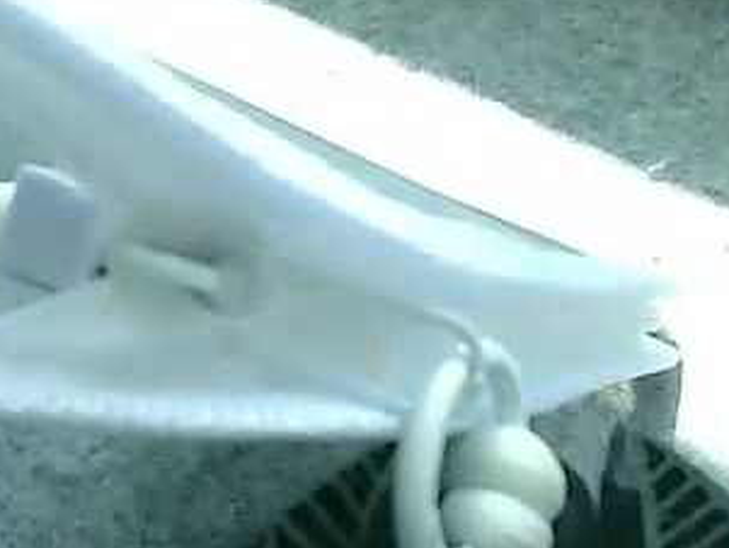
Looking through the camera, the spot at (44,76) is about 10.1 centimetres away.
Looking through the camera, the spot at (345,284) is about 11.1 centimetres away.
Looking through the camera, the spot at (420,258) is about 11.3 centimetres away.
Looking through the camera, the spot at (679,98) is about 33.0 centimetres away.
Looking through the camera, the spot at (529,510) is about 11.5 centimetres away.
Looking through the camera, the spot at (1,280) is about 15.8 centimetres away.
